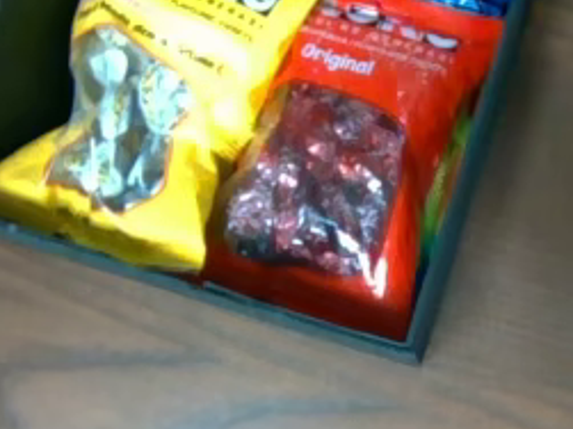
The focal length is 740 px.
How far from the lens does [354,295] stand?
0.291 m

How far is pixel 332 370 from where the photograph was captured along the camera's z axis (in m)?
0.333

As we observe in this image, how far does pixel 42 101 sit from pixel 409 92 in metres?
0.165

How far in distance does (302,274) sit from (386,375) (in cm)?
6.8

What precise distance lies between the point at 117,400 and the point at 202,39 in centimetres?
16.4

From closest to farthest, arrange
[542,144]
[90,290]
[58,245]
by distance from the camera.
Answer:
[58,245]
[542,144]
[90,290]

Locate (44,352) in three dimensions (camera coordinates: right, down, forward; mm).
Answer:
(-108, 64, 361)

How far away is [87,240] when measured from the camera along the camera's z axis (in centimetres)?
31.7

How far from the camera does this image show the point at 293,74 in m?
0.310

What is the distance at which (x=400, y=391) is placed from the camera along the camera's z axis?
1.066 feet

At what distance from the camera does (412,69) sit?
11.80 inches

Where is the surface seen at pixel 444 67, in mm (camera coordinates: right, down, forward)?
(65, -60, 300)

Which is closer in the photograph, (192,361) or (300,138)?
(300,138)

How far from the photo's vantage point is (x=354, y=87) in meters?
0.300

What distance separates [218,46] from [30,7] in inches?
3.19

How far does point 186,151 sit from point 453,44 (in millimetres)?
118

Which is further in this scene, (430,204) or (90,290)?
(90,290)

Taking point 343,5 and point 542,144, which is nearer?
point 343,5

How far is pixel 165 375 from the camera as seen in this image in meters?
0.347

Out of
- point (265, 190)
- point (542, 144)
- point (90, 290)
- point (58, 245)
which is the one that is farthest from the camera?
point (90, 290)

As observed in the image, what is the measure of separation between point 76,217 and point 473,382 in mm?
180

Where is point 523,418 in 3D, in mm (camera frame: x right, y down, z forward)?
(105, 91, 311)

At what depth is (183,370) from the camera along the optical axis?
1.136 ft
